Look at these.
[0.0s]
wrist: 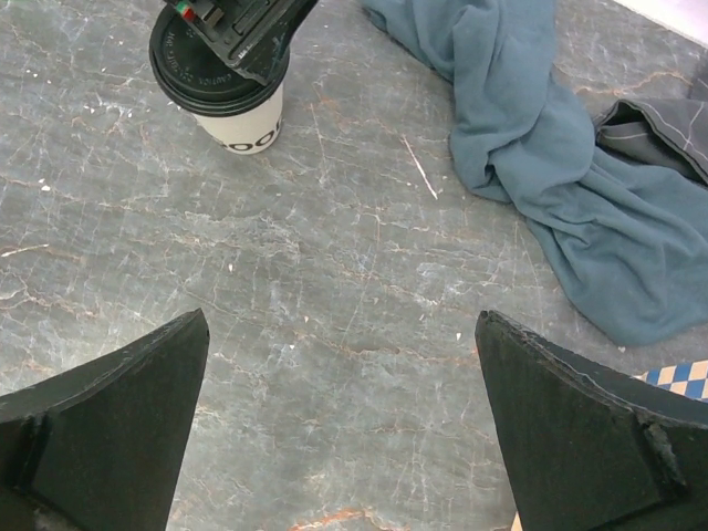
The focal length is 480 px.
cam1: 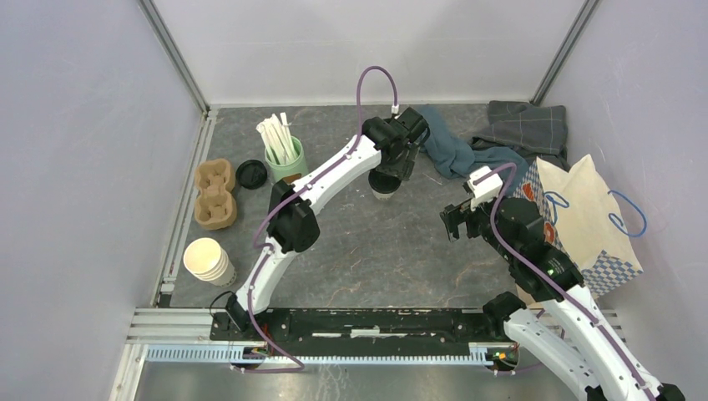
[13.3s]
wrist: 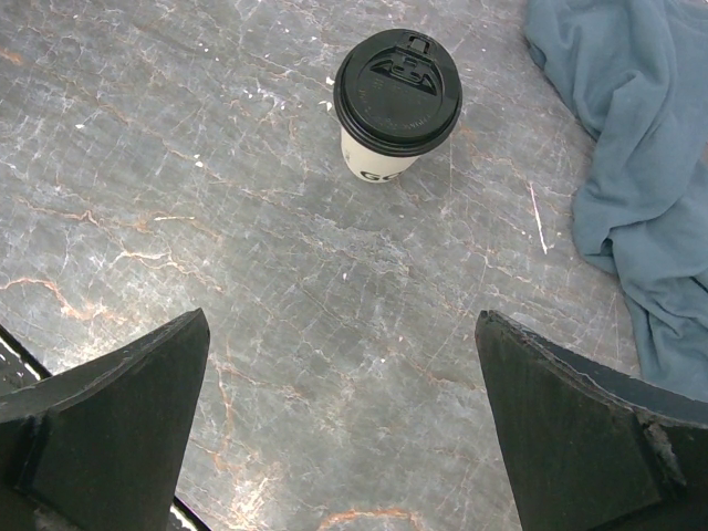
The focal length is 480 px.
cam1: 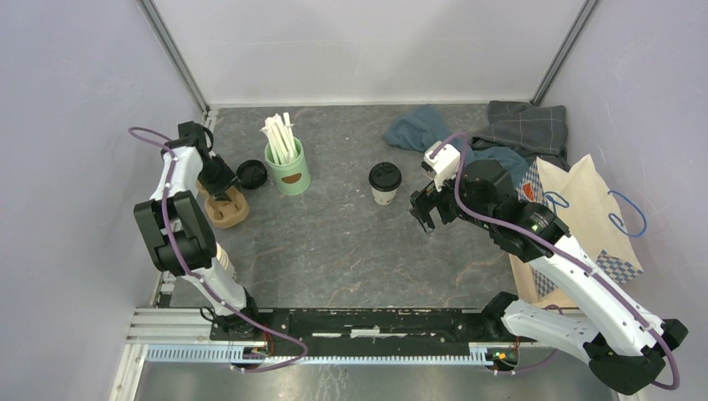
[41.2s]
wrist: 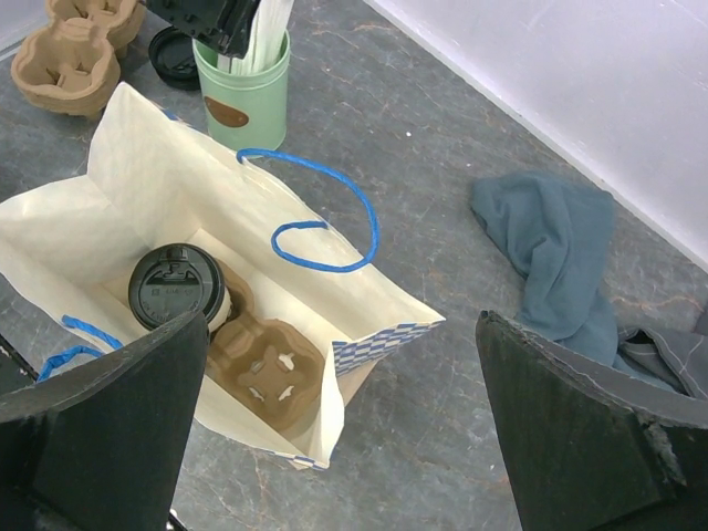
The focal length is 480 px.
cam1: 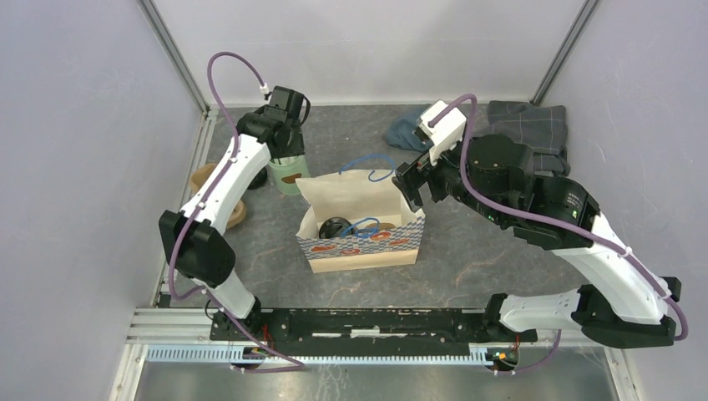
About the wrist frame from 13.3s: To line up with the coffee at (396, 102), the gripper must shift right.
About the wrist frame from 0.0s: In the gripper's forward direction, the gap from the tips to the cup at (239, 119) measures 0.20 meters.
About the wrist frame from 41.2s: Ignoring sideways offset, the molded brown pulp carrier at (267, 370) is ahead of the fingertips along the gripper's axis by 0.17 meters.
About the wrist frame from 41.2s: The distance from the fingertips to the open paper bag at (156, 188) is 0.31 meters.
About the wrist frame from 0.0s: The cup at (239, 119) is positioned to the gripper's left.
